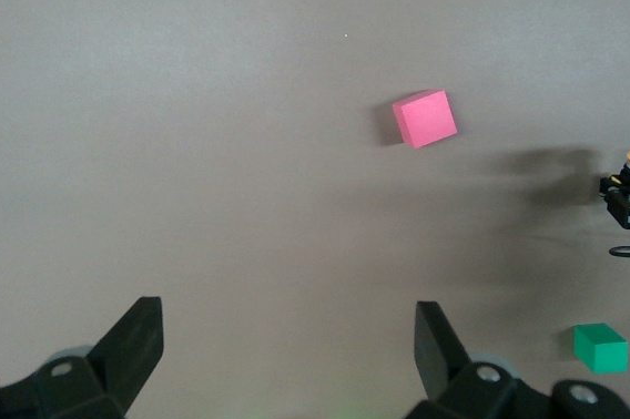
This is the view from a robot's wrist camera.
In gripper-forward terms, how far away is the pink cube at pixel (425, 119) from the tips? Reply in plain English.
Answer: Approx. 0.396 metres.
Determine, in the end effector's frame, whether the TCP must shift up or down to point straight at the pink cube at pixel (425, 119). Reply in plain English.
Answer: Go up.
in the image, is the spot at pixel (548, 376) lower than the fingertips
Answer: Yes.
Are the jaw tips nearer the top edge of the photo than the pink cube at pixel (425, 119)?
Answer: No.
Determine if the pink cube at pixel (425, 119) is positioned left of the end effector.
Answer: no
